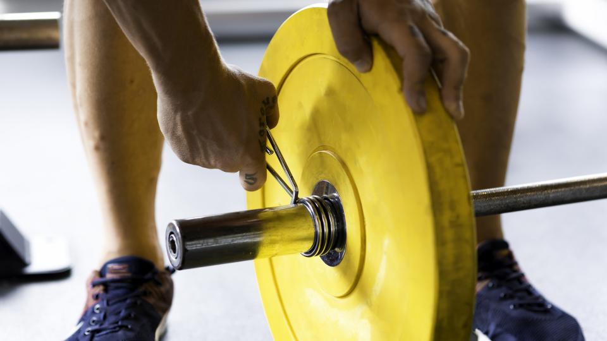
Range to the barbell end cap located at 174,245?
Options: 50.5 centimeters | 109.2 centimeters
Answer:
109.2 centimeters
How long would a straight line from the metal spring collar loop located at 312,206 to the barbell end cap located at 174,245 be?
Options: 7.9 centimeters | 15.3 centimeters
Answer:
15.3 centimeters
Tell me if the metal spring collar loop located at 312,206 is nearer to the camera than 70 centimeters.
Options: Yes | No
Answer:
No
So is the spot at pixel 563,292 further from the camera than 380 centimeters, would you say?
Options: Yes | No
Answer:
No
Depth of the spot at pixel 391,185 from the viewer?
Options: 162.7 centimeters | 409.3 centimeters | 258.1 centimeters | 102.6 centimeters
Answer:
102.6 centimeters
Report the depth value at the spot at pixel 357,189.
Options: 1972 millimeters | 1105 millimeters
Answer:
1105 millimeters
